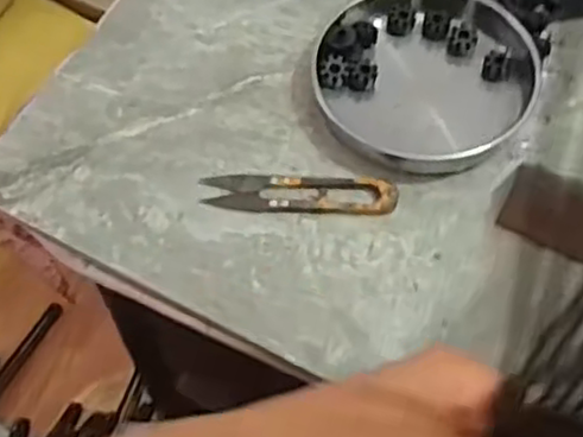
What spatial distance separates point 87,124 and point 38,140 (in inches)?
1.34

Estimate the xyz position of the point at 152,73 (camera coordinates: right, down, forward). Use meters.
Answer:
(-0.096, -0.101, 0.564)

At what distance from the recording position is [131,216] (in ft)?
1.663

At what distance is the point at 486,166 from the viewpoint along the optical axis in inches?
20.39

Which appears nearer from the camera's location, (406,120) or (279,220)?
(279,220)

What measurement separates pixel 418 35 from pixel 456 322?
0.717 feet

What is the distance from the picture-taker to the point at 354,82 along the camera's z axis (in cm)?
55.7

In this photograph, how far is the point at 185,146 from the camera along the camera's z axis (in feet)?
1.740

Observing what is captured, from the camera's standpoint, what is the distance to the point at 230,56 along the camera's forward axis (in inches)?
22.44

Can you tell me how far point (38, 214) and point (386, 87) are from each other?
24.8cm

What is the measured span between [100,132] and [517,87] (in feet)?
0.921

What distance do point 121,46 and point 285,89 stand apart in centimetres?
12.4

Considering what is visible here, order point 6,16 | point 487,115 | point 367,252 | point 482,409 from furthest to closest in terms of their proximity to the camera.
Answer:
point 6,16 > point 487,115 > point 367,252 > point 482,409

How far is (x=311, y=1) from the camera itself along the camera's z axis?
1.955 feet

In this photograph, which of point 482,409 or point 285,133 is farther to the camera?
point 285,133

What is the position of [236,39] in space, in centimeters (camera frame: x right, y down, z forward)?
(-3.9, -12.7, 57.8)

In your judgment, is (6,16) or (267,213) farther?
(6,16)

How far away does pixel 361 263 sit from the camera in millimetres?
492

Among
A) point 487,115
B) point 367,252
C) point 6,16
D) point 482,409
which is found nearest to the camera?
point 482,409

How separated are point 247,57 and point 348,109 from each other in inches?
3.17

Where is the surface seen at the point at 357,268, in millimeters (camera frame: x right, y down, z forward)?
(40, 30, 489)

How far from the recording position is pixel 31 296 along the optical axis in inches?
57.36

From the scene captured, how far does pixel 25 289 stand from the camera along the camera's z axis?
1446 mm
